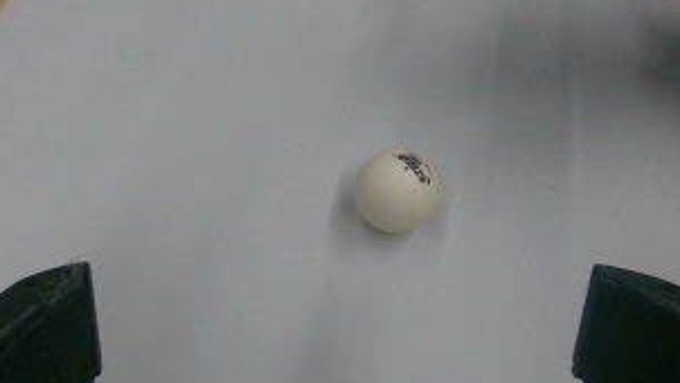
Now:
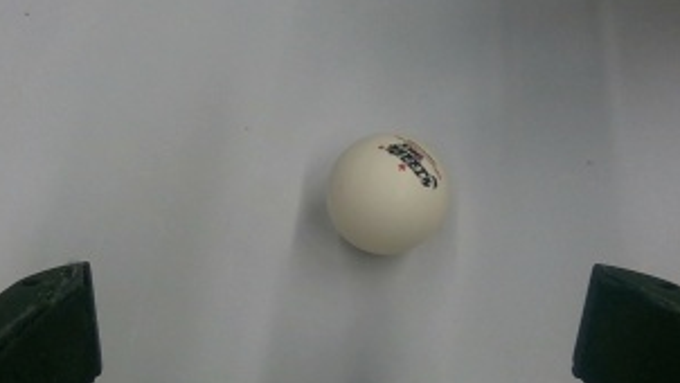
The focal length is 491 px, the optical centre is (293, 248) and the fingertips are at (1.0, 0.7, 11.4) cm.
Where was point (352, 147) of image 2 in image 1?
[374, 156]
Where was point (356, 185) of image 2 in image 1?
[374, 182]
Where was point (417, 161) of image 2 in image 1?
[417, 165]
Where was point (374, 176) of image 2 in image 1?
[387, 176]
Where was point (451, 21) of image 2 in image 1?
[457, 76]
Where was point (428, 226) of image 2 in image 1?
[426, 212]
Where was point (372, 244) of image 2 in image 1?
[385, 225]
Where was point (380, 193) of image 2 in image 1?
[390, 187]
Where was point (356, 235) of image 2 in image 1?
[374, 218]
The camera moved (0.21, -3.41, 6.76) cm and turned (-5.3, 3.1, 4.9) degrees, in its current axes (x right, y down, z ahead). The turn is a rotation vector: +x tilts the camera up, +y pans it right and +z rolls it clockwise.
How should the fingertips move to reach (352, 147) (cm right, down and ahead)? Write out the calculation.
Match in image 1: (374, 156)
Lens distortion: small
Without the rotation = (374, 156) rotated by (5.3, -3.1, -4.9) degrees = (338, 103)
Disparity in y = 103 - 147 = -44 px
Pixels from centre = 103 - 248 = -145 px
Depth = (focal length * move down - pixels from centre * move ahead) / disparity = (491 * (-3.41) - (-145) * 6.76) / (-44) = (-1674.31 - (-980.2)) / (-44) = -694.11 / (-44) = 15.8 cm
Right of the camera = (x - centre x) * depth / focal length = (352 - 293) * 15.8 / 491 = 1.9 cm
Down from the camera = (y - centre y) * depth / focal length = (147 - 248) * 15.8 / 491 = -3.3 cm
Offset = (right, down, depth) - fingertips = (1.9, -3.3, 15.8) - (1.0, 0.7, 11.4) = (0.9, -4.0, 4.4) cm
Between the fingers? no
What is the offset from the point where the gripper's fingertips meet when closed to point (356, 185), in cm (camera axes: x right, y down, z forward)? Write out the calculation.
Match in image 1: (374, 182)
Lens distortion: small
Without the rotation = (374, 182) rotated by (5.3, -3.1, -4.9) degrees = (340, 130)
Disparity in y = 130 - 185 = -55 px
Pixels from centre = 130 - 248 = -118 px
Depth = (focal length * move down - pixels from centre * move ahead) / disparity = (491 * (-3.41) - (-118) * 6.76) / (-55) = (-1674.31 - (-797.68)) / (-55) = -876.63 / (-55) = 15.9 cm
Right of the camera = (x - centre x) * depth / focal length = (356 - 293) * 15.9 / 491 = 2.0 cm
Down from the camera = (y - centre y) * depth / focal length = (185 - 248) * 15.9 / 491 = -2.0 cm
Offset = (right, down, depth) - fingertips = (2.0, -2.0, 15.9) - (1.0, 0.7, 11.4) = (1.0, -2.7, 4.5) cm
Between the fingers? no
